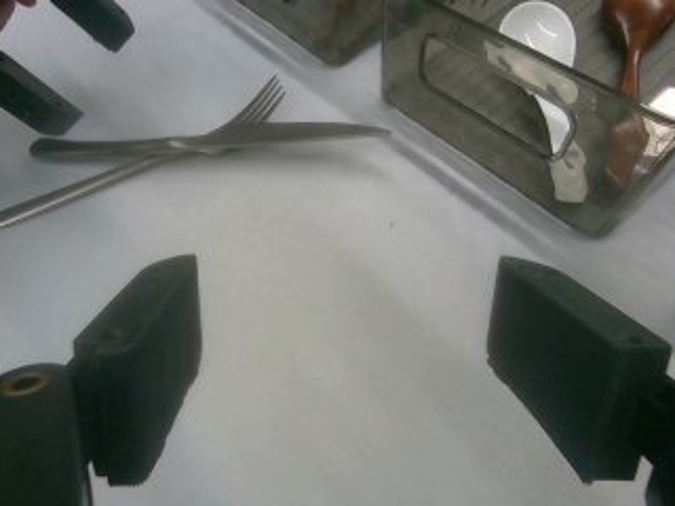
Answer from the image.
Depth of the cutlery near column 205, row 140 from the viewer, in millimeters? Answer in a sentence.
The range from the camera to the cutlery near column 205, row 140 is 265 mm.
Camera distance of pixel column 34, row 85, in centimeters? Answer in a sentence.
From the lens, pixel column 34, row 85 is about 19.5 cm away.
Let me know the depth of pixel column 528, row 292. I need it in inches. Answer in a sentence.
The range from the camera to pixel column 528, row 292 is 3.5 in.
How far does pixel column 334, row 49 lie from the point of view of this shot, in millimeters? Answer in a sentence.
From where the picture was taken, pixel column 334, row 49 is about 296 mm away.
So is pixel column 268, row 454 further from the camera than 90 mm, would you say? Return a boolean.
True
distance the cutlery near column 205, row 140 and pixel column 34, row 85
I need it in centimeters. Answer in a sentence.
The real-world distance between the cutlery near column 205, row 140 and pixel column 34, row 85 is approximately 9.1 cm.
